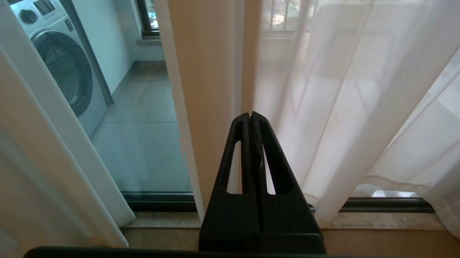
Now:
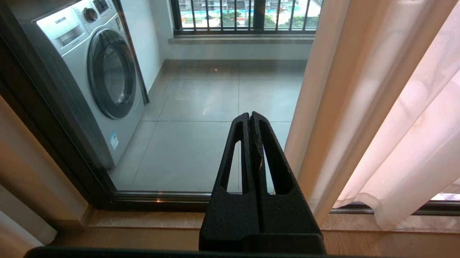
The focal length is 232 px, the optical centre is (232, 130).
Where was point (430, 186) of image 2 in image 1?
[349, 184]
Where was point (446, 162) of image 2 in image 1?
[356, 161]
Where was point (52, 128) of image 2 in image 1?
out of view
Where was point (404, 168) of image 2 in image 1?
[332, 167]
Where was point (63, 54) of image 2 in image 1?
out of view
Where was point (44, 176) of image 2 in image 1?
out of view
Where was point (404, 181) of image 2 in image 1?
[333, 179]
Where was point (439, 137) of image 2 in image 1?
[351, 137]
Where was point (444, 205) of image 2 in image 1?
[384, 203]
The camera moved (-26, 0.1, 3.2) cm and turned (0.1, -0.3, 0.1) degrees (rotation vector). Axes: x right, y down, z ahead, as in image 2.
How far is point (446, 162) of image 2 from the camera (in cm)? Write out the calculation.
Same point in image 1: (356, 161)
Lens distortion: small
With the camera's turn undone = (356, 161) rotated by (-0.1, 0.3, -0.1) degrees = (358, 161)
Disparity in x = 358 - 446 = -88 px
Pixels from centre = 358 - 232 = 126 px
Depth = (focal length * move right - pixels from centre * move ahead) / disparity = (232 * (-26) - 126 * 3.2) / (-88) = (-6032 - 403.2) / (-88) = -6435.2 / (-88) = 73.1 cm
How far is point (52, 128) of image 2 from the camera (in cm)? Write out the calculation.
Same point in image 1: out of view, so can't triangulate
Depth by eye: about 78.1 cm
